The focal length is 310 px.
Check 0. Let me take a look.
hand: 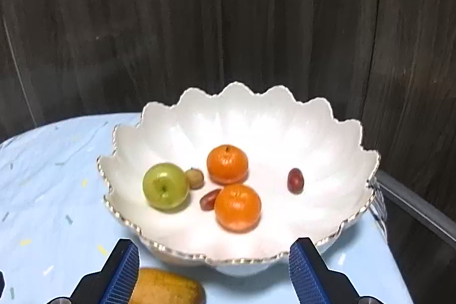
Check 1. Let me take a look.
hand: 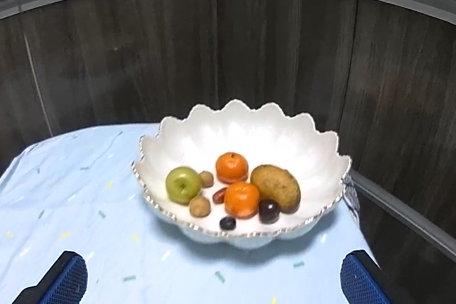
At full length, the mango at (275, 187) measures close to 3 inches.
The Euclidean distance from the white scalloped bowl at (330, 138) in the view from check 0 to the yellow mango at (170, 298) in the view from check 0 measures 10 inches.
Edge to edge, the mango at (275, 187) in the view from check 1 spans 2 inches.
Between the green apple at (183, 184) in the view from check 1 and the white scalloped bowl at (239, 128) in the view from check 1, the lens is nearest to the green apple.
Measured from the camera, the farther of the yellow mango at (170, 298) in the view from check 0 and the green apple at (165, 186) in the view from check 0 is the green apple.
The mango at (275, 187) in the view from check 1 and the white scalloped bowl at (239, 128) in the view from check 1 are 6 inches apart.
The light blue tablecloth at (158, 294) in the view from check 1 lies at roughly 12 inches from the camera.
